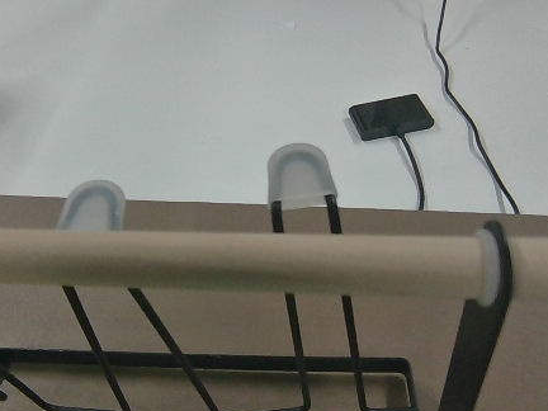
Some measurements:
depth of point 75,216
Approximately 17.5 centimetres
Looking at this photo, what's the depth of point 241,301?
Approximately 34.3 centimetres
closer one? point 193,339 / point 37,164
Point 193,339
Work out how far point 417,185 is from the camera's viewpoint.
Approximately 54.2 centimetres
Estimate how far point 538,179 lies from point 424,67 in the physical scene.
Approximately 19.7 centimetres
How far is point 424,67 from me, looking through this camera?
Approximately 66.9 centimetres
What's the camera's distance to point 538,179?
Approximately 53.8 centimetres
